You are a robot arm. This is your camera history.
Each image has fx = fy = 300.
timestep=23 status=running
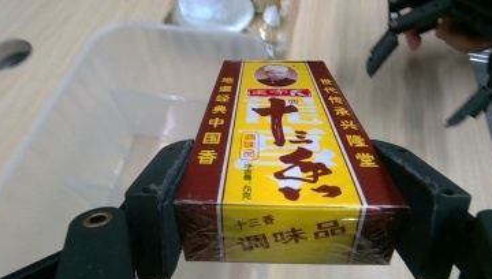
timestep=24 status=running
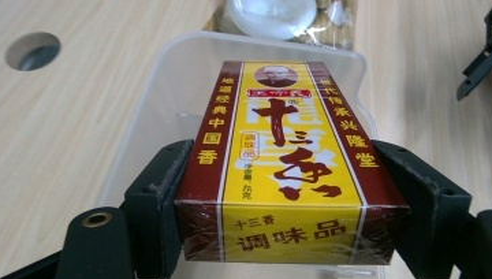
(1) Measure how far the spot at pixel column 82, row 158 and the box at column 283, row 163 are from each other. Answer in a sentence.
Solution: The Euclidean distance from the spot at pixel column 82, row 158 to the box at column 283, row 163 measures 8.5 in.
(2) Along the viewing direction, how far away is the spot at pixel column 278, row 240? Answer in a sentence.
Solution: In this image, the depth of the spot at pixel column 278, row 240 is roughly 3.0 in.
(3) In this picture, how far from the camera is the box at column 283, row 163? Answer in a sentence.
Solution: The range from the camera to the box at column 283, row 163 is 3.3 in.
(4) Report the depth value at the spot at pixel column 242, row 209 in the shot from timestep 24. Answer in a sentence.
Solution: Relative to the camera, the spot at pixel column 242, row 209 in the shot from timestep 24 sits at a depth of 2.9 in.
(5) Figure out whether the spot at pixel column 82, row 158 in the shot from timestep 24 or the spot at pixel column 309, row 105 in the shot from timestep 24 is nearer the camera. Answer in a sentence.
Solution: Between the spot at pixel column 309, row 105 in the shot from timestep 24 and the spot at pixel column 82, row 158 in the shot from timestep 24, the one closer to the camera is the spot at pixel column 309, row 105 in the shot from timestep 24.
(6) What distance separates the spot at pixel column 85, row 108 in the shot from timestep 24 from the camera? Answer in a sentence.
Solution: The spot at pixel column 85, row 108 in the shot from timestep 24 is at a depth of 10.5 in.
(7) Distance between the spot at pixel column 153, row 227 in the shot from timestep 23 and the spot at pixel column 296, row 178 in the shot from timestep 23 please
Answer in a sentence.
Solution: The spot at pixel column 153, row 227 in the shot from timestep 23 and the spot at pixel column 296, row 178 in the shot from timestep 23 sit about 1.5 in from each other.
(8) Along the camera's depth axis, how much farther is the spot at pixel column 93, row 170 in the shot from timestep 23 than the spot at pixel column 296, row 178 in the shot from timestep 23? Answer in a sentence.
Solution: From the camera, the spot at pixel column 93, row 170 in the shot from timestep 23 is more distant than the spot at pixel column 296, row 178 in the shot from timestep 23 by 5.9 in.
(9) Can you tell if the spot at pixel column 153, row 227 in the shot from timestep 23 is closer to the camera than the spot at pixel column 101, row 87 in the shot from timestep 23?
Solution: yes
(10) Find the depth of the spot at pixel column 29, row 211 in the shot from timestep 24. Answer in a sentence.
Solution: The spot at pixel column 29, row 211 in the shot from timestep 24 has a depth from the camera of 8.9 in.
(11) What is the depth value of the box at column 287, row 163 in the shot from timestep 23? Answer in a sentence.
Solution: Looking through the camera, the box at column 287, row 163 in the shot from timestep 23 is about 3.4 in away.
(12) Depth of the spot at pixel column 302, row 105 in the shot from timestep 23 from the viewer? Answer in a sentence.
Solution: From where the picture was taken, the spot at pixel column 302, row 105 in the shot from timestep 23 is about 4.7 in away.
